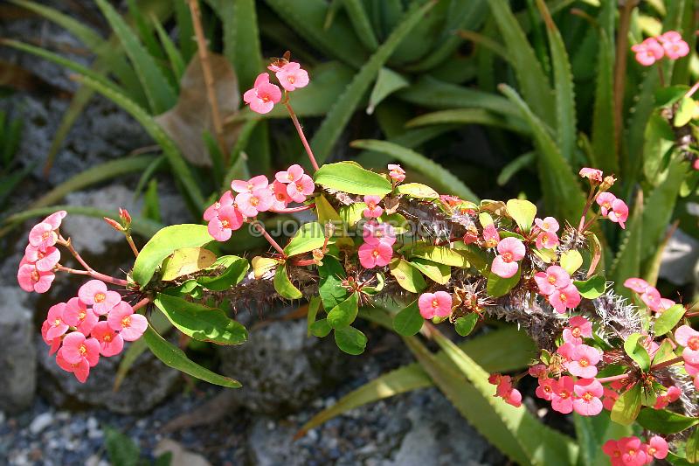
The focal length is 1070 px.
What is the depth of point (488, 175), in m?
0.722
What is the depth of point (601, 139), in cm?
61.6
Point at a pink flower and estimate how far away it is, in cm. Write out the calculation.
Location: (99, 296)
Endpoints: (79, 288), (115, 305)
Span in pixels = sqrt((115 - 79)**2 + (305 - 288)**2) = 40 px
Real span ~ 1.4 cm
Distance from the camera = focal length * real span / span in pixels = 1070 * 1.4 / 40 = 37.5 cm
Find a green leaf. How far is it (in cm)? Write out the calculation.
Location: (550, 166)
Endpoints: (498, 0), (577, 220)
Span in pixels = sqrt((577 - 498)**2 + (220 - 0)**2) = 234 px
Real span ~ 12.6 cm
Distance from the camera = focal length * real span / span in pixels = 1070 * 12.6 / 234 = 57.6 cm
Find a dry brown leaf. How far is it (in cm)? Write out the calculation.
Location: (200, 109)
Endpoints: (186, 158), (220, 55)
Span in pixels = sqrt((220 - 186)**2 + (158 - 55)**2) = 108 px
Real span ~ 6.7 cm
Distance from the camera = focal length * real span / span in pixels = 1070 * 6.7 / 108 = 66.4 cm
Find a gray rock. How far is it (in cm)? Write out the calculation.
Location: (101, 383)
Endpoints: (42, 383), (175, 385)
Span in pixels = sqrt((175 - 42)**2 + (385 - 383)**2) = 133 px
Real span ~ 8.6 cm
Distance from the camera = focal length * real span / span in pixels = 1070 * 8.6 / 133 = 69.2 cm
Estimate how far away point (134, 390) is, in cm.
68.7
